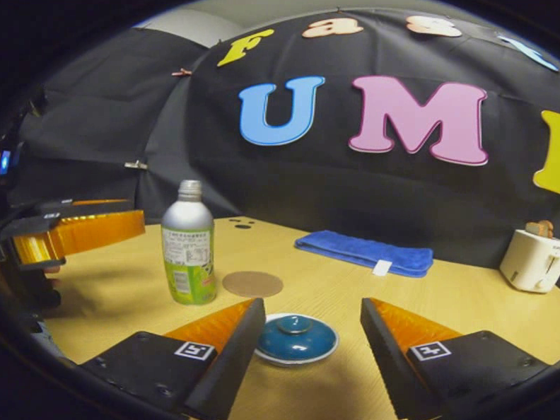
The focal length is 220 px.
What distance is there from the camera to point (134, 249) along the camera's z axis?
0.432 meters

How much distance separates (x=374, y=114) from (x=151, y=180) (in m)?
0.933

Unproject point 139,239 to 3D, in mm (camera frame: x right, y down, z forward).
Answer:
(-424, 81, 516)

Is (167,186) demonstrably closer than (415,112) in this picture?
No

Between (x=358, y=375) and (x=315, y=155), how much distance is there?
640 mm

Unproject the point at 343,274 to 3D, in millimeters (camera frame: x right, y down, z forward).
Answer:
(128, 150, 408)

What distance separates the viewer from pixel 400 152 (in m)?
0.480

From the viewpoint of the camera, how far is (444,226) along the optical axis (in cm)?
44.8

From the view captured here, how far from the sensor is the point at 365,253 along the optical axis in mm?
510

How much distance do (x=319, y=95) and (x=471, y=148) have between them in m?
0.475

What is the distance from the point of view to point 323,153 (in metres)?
0.630

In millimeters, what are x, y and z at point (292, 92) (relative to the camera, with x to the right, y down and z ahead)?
(21, -458, 621)

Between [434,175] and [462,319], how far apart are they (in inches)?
15.93

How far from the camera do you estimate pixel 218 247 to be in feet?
1.727

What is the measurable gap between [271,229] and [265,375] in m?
0.636

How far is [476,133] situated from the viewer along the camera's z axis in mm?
310

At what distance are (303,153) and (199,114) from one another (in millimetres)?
603

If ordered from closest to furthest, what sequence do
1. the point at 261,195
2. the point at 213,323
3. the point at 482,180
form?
the point at 213,323, the point at 482,180, the point at 261,195

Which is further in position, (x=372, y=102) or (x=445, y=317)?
(x=372, y=102)

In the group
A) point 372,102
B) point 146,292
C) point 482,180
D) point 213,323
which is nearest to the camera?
point 213,323

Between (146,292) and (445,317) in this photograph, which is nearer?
(445,317)

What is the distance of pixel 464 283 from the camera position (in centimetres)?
30.7

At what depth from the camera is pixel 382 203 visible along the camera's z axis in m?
0.560
